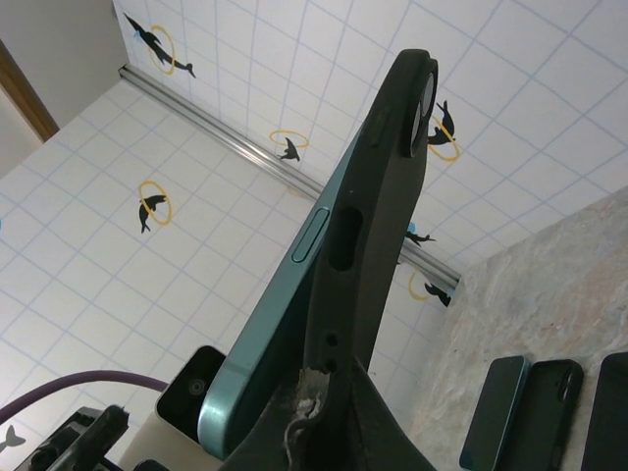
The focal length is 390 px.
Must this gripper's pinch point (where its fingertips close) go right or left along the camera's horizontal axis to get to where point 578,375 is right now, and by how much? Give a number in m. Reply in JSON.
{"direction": "right", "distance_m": 0.260}

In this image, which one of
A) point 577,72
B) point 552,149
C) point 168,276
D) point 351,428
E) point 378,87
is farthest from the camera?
point 168,276

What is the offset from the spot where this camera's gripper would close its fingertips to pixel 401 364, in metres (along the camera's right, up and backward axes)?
(0.180, -0.244, -0.735)

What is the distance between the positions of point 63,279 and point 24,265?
0.259ft

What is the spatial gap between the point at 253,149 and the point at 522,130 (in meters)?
0.582

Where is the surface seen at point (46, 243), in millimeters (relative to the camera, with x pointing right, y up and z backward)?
(-547, -16, -767)

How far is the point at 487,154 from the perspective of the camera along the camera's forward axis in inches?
23.75

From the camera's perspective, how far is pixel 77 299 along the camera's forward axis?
74.2 centimetres

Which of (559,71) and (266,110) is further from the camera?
(266,110)

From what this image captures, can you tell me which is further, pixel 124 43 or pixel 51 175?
pixel 124 43

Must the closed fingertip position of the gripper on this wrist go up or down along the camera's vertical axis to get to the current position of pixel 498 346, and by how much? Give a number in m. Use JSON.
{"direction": "down", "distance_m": 0.126}

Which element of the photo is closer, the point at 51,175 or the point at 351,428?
the point at 351,428

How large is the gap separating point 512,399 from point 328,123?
21.38 inches

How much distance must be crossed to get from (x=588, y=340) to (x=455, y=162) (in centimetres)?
34.5

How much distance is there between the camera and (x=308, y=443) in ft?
0.229

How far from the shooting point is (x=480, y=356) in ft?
1.922

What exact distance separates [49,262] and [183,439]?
743 mm

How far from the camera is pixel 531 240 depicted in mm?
654

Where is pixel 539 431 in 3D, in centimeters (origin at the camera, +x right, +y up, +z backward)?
(22.4, -19.8, -38.5)

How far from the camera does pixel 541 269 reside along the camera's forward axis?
0.572 metres

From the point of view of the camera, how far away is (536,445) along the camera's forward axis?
37.8 cm

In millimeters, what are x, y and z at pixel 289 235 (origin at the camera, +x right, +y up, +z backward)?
(-64, 0, -885)

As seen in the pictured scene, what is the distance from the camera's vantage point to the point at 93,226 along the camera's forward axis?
799 millimetres

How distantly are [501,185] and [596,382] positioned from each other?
35.4 centimetres

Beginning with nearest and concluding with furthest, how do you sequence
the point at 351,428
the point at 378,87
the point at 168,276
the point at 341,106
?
the point at 351,428
the point at 378,87
the point at 341,106
the point at 168,276

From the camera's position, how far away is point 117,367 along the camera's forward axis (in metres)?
0.714

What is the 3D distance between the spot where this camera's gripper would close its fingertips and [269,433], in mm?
36
